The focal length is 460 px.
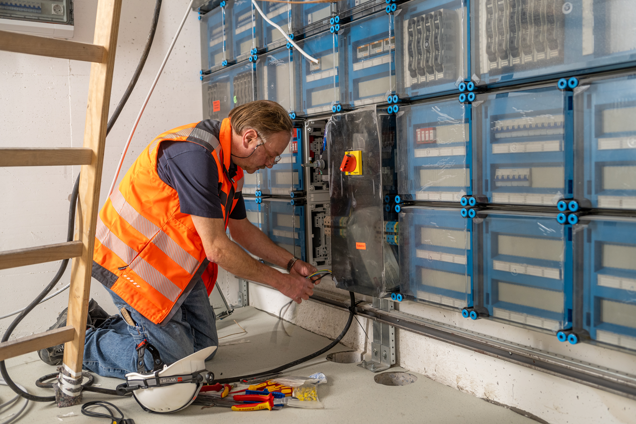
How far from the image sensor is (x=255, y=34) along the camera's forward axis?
264cm

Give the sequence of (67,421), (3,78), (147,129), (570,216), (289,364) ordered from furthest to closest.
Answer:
(147,129), (3,78), (289,364), (67,421), (570,216)

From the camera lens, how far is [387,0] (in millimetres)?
1824

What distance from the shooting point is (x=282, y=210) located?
262 centimetres

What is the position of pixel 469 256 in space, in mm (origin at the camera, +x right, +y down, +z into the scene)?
(540, 160, 1639)

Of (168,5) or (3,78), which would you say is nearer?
(3,78)

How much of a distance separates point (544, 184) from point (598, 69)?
35cm

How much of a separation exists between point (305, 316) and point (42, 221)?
1579 millimetres

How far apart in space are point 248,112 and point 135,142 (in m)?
1.40

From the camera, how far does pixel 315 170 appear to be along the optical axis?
2418 millimetres

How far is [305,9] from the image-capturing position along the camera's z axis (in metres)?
2.29

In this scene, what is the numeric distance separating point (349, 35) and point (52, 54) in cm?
129

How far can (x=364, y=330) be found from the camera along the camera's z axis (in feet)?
7.37

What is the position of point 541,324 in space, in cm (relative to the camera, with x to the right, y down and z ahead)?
(71, 36, 146)

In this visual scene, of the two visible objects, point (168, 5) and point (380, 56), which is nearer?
point (380, 56)

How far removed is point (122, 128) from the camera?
286 centimetres

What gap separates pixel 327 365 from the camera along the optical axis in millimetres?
2137

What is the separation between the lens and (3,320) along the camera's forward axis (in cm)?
251

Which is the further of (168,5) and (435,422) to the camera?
(168,5)

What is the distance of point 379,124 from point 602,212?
0.85m

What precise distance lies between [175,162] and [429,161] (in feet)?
3.14

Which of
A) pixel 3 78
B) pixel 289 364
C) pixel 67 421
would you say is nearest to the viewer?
pixel 67 421

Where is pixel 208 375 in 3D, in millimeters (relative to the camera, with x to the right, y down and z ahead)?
(-426, 634, 1792)
